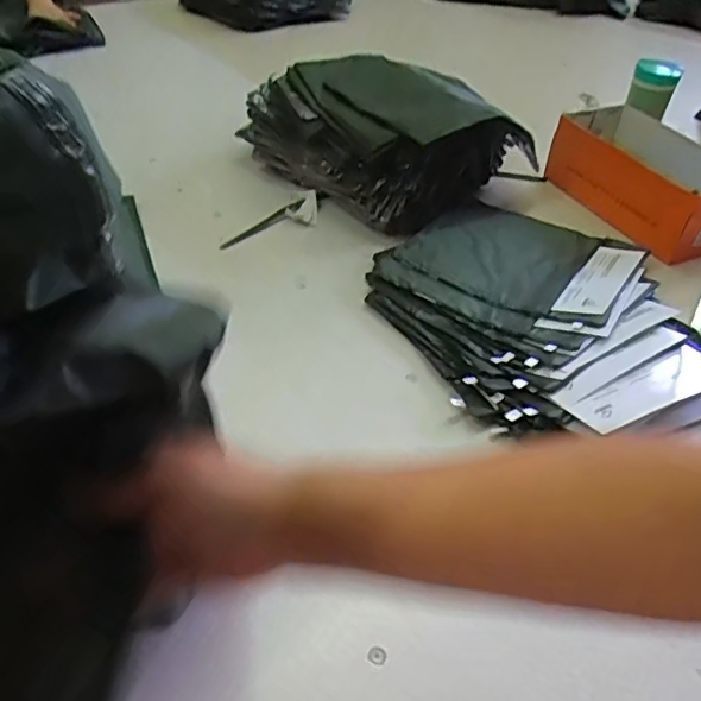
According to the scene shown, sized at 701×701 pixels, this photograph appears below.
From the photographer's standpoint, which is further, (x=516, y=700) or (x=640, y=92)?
(x=640, y=92)

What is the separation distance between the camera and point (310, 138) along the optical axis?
1026 mm

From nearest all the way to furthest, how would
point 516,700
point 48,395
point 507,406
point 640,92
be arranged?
point 48,395
point 516,700
point 507,406
point 640,92

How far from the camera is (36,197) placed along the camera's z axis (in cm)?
19.7

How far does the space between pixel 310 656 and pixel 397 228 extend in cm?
64.1

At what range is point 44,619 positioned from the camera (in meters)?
0.352

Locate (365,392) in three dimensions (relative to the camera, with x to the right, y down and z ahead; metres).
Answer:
(0.017, 0.049, 0.778)

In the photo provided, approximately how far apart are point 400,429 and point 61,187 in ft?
1.930

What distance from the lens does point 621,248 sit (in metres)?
1.033

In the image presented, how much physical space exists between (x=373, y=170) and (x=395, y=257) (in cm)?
13.8

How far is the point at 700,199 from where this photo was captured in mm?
1021

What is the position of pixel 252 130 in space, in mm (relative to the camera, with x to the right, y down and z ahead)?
(-165, -371, 1116)

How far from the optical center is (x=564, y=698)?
535 millimetres

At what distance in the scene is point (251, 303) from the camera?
2.984 feet

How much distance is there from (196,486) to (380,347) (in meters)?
0.514

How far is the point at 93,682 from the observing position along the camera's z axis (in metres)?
0.350

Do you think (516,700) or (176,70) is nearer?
(516,700)

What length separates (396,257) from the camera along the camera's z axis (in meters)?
0.928

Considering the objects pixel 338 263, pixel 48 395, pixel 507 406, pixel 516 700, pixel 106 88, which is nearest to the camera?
pixel 48 395

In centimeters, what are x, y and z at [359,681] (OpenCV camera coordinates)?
(0.7, 26.3, 52.8)

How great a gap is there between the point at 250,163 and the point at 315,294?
13.73 inches

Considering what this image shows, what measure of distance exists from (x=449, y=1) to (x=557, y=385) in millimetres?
1811

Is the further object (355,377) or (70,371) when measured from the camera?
(355,377)
